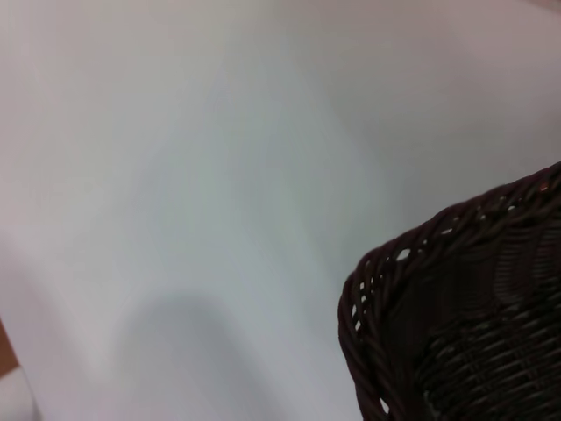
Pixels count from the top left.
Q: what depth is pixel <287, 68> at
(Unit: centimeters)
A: Around 34.1 cm.
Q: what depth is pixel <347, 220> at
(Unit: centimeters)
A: Around 31.0 cm.
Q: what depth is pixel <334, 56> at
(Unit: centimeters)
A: Around 34.0 cm.
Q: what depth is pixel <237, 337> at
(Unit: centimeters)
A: Around 30.9 cm.
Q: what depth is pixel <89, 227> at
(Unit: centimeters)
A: Around 33.2 cm.
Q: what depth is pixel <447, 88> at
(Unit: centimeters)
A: Around 32.5 cm.
